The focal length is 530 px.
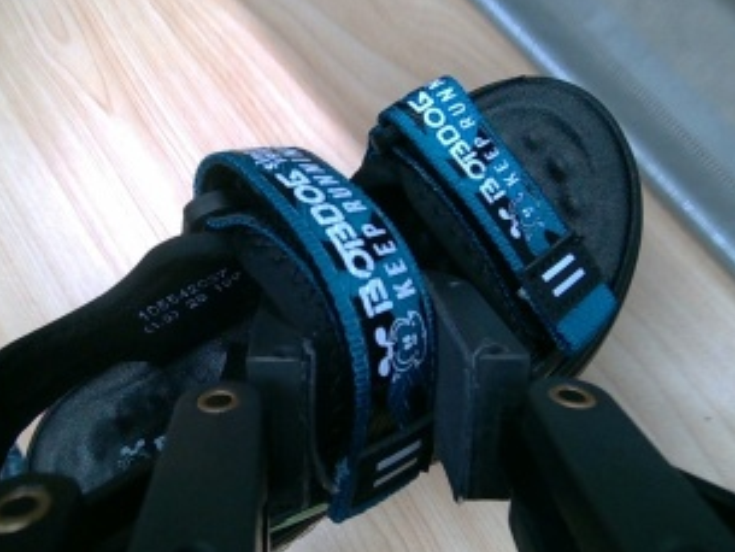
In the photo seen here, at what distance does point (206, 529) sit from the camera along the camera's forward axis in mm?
48

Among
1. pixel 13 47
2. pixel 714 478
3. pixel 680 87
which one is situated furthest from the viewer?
pixel 13 47

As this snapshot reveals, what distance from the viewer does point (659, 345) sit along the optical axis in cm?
22.7

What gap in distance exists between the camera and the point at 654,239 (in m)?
0.233

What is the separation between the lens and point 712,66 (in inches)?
9.50

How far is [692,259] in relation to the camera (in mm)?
232

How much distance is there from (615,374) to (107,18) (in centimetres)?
29.9

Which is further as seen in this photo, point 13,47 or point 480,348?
point 13,47

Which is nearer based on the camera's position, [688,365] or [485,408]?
[485,408]

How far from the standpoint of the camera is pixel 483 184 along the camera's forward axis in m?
0.098

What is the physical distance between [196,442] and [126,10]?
0.913ft

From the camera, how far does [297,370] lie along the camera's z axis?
72 mm

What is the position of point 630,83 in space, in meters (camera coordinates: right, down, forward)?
(0.116, -0.086, 0.242)

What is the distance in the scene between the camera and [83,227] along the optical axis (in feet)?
0.807

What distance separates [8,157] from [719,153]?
1.099 ft

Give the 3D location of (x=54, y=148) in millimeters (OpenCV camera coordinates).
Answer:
(-160, -65, 253)

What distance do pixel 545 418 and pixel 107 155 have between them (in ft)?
0.826

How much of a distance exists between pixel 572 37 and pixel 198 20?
7.11 inches

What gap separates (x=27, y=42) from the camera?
0.263 metres

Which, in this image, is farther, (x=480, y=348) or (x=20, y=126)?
(x=20, y=126)

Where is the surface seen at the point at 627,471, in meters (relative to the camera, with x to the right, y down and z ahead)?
(0.027, 0.021, 0.057)

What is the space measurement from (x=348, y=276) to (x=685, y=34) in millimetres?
243

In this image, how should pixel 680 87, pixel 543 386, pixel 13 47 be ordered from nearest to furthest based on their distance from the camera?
pixel 543 386 < pixel 680 87 < pixel 13 47
